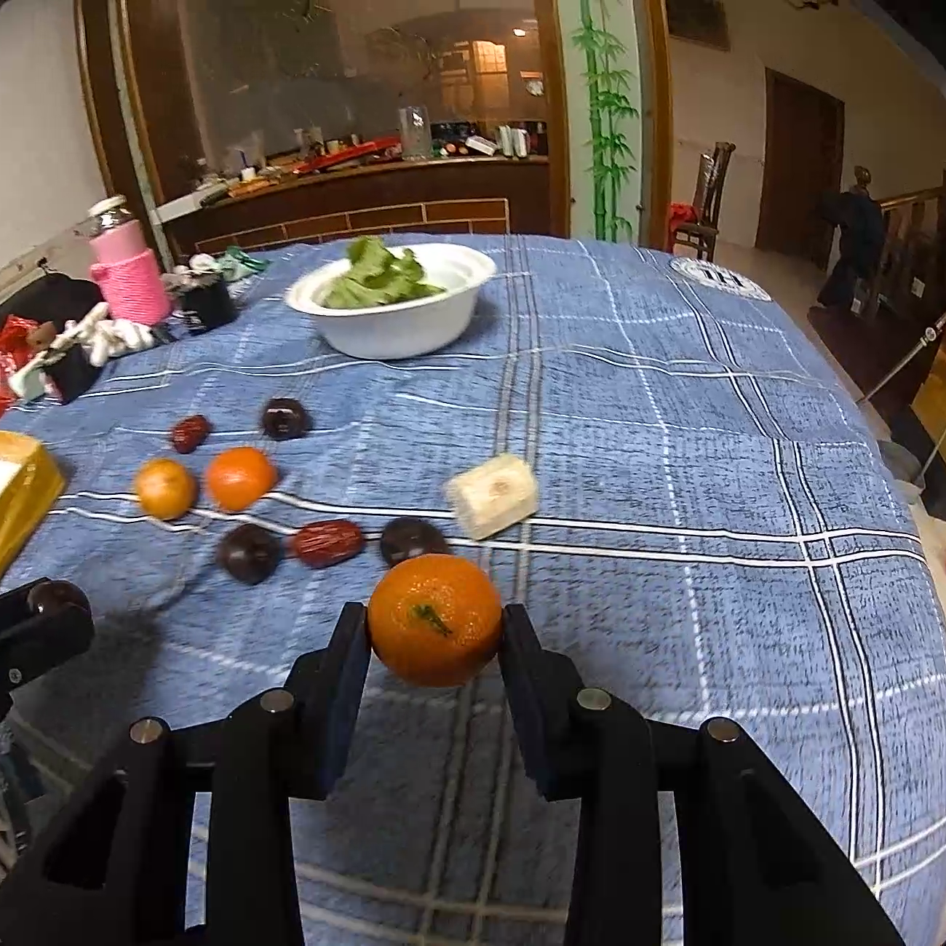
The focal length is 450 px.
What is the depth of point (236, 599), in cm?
17.7
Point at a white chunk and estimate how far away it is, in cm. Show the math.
Pixel: (490, 497)
Edges: (480, 465), (509, 526)
Apparent size = sqrt((509 - 480)^2 + (526 - 465)^2) = 68 px
True size ≈ 2.7 cm
Depth = focal length * true size / apparent size = 450 * 2.7 / 68 = 17.9 cm
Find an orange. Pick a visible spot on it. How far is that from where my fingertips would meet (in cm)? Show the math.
Where the fingertips would meet: at (434, 623), depth ≈ 12.9 cm
Orange: at (433, 612), depth ≈ 10.4 cm
Forward = object depth - fingertip depth = 10.4 - 12.9 = -2.5 cm
Right of the fingertips ≈ 0.0 cm
Down from the fingertips ≈ -1.0 cm
Distance = sqrt(forward^2 + right^2 + down^2) = sqrt((-2.5)^2 + 0.0^2 + (-1.0)^2) = 2.7 cm
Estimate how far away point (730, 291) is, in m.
0.347
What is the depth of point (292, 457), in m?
0.238
